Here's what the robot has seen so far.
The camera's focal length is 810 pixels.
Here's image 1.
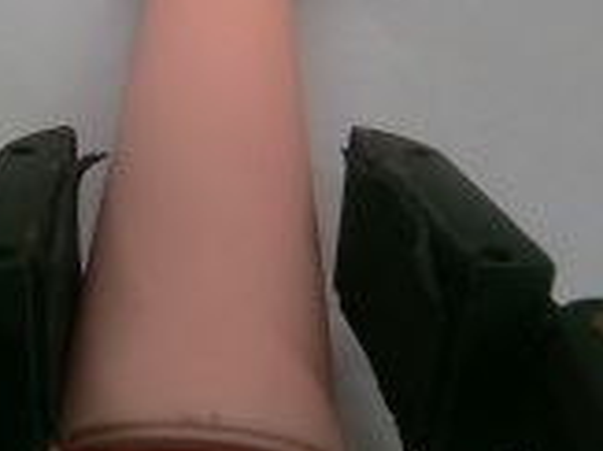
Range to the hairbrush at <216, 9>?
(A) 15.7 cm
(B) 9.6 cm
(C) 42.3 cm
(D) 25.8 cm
(B)

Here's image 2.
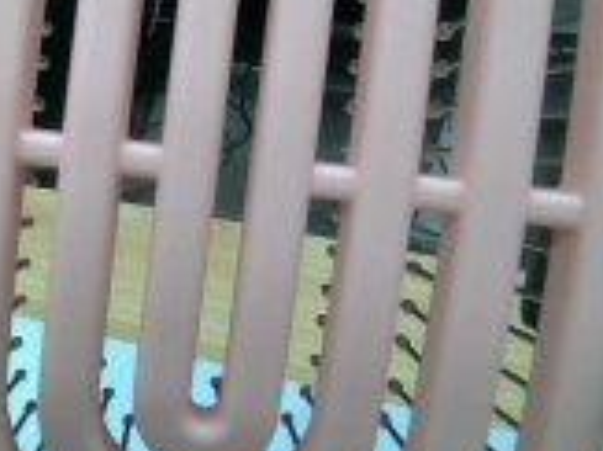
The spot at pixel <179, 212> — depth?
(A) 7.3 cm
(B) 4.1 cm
(A)

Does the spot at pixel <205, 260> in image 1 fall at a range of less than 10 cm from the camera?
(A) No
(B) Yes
(B)

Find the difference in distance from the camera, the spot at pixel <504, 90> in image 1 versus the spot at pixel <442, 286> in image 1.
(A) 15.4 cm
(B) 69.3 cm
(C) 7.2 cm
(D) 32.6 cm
(C)

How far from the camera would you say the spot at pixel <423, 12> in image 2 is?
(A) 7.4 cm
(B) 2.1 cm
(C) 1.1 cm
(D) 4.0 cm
(A)

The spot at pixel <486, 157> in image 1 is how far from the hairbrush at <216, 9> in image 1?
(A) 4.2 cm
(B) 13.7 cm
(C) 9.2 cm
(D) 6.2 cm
(D)

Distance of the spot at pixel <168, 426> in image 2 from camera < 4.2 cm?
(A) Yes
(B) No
(B)

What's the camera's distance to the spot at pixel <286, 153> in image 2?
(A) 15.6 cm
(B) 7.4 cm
(B)

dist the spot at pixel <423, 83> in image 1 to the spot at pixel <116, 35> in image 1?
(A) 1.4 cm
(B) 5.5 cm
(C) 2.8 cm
(B)

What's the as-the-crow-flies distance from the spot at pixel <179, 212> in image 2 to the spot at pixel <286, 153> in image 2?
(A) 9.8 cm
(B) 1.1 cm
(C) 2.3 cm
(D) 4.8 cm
(B)

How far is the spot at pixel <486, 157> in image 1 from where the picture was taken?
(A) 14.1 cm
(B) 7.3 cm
(A)

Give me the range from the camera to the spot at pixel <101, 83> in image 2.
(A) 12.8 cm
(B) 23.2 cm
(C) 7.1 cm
(C)

